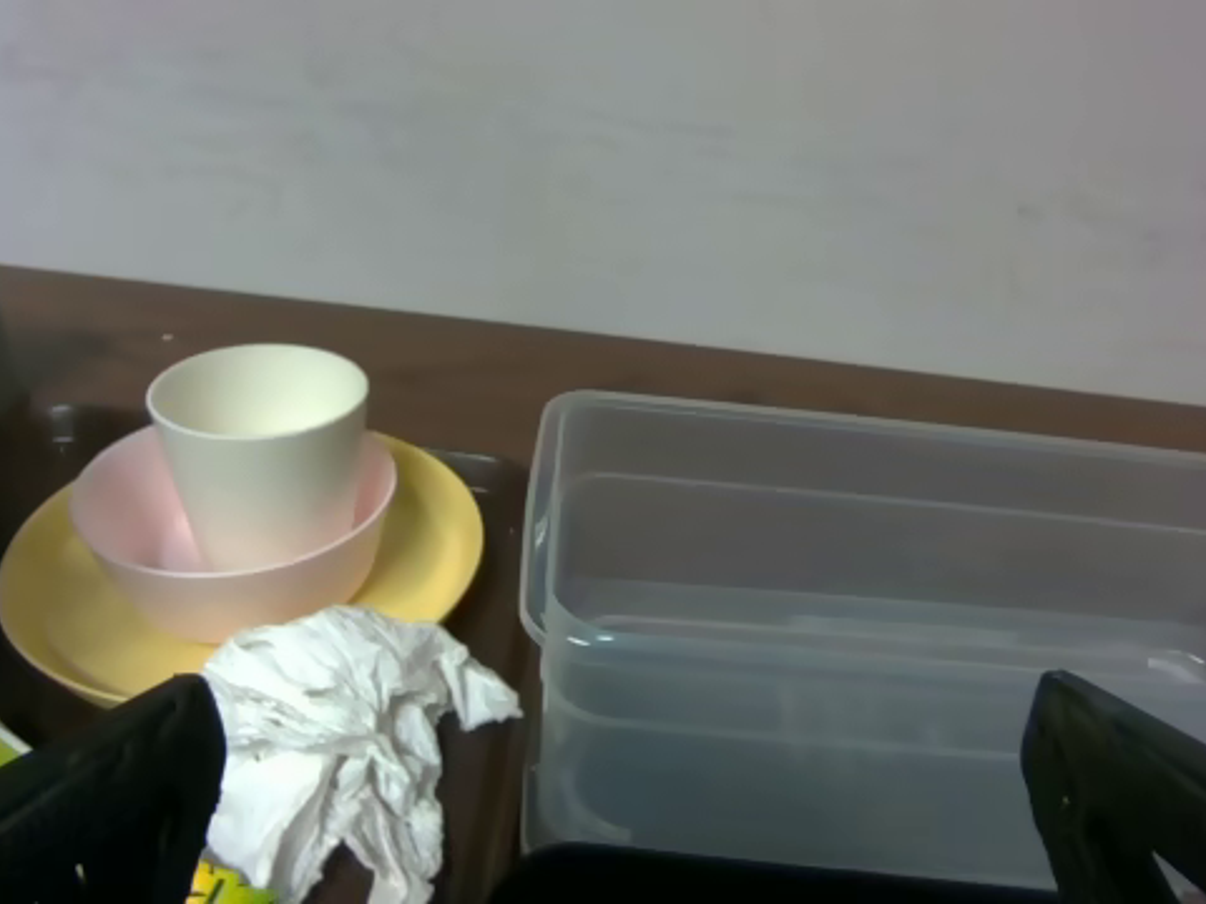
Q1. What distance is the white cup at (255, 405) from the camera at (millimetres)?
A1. about 322 mm

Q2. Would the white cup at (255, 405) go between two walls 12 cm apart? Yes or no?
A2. yes

